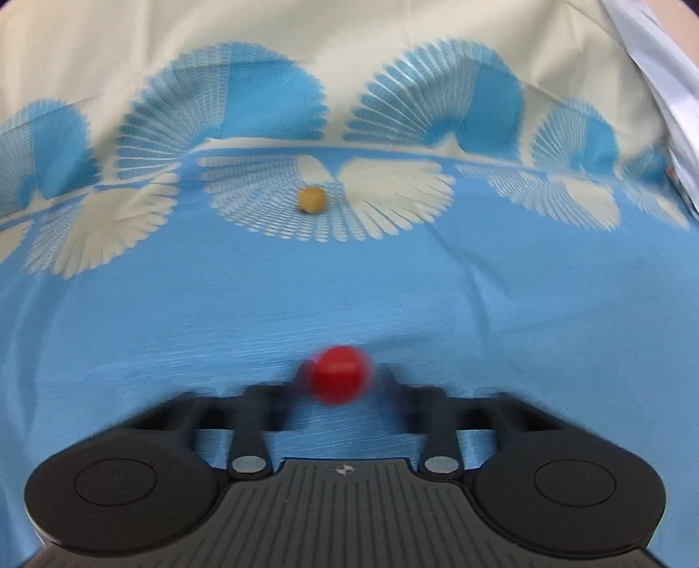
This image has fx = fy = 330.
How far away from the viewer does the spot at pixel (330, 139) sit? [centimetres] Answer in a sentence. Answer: The z-distance from the camera to the spot at pixel (330, 139) is 31.1 centimetres.
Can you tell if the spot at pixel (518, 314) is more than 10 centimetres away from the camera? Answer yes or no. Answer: yes
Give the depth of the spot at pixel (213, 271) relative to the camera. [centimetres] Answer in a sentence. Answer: The camera sees the spot at pixel (213, 271) at a depth of 22.4 centimetres.
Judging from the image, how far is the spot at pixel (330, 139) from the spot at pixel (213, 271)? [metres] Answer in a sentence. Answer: The straight-line distance between the spot at pixel (330, 139) and the spot at pixel (213, 271) is 0.184 metres.
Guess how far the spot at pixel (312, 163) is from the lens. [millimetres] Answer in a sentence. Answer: The spot at pixel (312, 163) has a depth from the camera of 322 millimetres.
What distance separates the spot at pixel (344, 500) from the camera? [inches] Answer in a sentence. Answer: The estimated depth of the spot at pixel (344, 500) from the camera is 1.9 inches.
